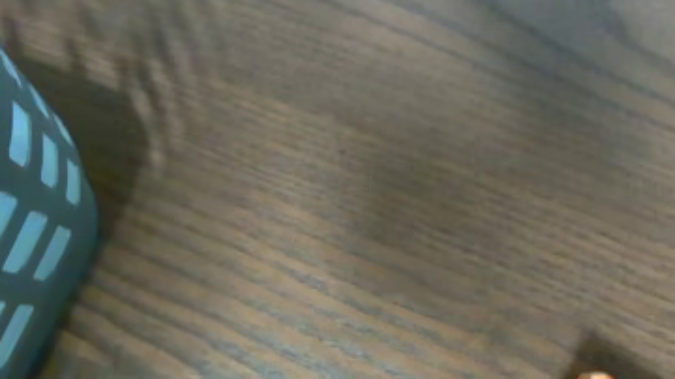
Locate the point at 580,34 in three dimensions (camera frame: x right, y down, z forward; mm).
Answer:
(121, -77, 304)

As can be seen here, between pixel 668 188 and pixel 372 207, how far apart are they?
13.8 centimetres

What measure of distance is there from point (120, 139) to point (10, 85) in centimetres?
11.0

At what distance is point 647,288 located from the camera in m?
0.265

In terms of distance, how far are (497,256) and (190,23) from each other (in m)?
0.190

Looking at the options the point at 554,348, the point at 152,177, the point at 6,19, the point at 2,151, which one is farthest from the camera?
the point at 6,19

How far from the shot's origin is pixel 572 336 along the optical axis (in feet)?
0.853

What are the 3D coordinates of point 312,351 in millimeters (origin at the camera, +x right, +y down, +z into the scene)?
(-11, 71, 264)

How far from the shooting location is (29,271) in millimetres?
214

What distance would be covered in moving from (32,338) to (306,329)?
0.364 ft

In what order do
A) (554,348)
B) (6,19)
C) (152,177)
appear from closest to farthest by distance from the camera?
(554,348) → (152,177) → (6,19)

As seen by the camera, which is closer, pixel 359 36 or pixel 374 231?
pixel 374 231

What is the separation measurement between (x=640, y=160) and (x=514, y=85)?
6.9 centimetres

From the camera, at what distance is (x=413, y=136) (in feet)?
0.956

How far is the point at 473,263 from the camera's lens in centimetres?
27.2

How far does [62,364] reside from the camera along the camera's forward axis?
0.267 metres

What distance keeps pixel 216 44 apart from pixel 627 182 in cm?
20.9

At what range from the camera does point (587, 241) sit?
0.273 m

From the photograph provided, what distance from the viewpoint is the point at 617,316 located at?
0.262m

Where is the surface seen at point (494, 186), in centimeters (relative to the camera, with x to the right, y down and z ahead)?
(7.3, -0.1, 28.2)

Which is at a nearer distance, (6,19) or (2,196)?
(2,196)

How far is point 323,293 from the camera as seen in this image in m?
0.271
